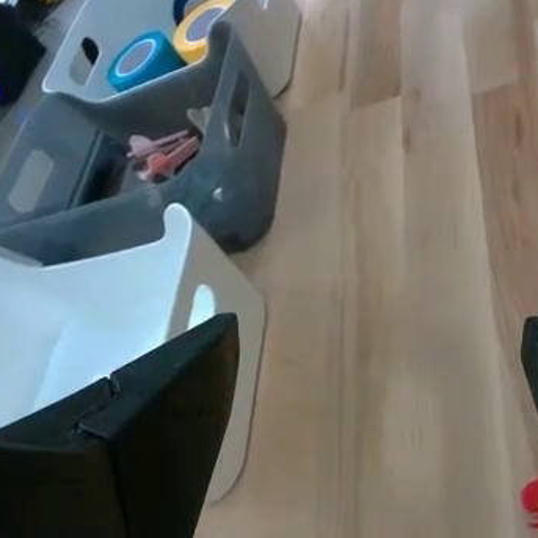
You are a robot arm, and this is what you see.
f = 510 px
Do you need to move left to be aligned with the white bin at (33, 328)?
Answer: Yes
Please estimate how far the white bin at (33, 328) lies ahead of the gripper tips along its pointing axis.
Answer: 8.7 in
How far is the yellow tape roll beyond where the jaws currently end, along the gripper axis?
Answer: 13.5 in
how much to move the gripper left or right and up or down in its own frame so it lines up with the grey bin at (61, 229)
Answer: 7.0 in to the left, 1.2 in down
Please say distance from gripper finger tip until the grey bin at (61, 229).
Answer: 10.5 in
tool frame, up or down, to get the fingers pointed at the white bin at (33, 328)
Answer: Down
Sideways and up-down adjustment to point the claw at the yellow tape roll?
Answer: 5.1 in to the left, 3.4 in up
